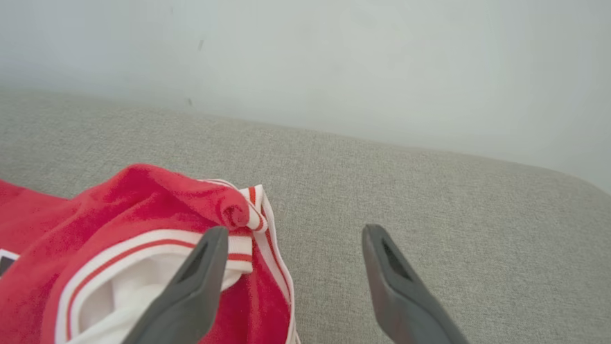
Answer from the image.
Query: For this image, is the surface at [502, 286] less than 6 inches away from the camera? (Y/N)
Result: N
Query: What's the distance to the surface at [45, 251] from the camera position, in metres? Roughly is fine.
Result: 0.13 metres
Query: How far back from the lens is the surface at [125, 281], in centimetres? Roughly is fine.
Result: 12 centimetres
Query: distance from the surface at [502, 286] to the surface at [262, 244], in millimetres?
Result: 172 millimetres
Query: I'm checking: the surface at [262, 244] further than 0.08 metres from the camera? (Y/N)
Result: Y
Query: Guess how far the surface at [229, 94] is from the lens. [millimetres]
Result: 510 millimetres
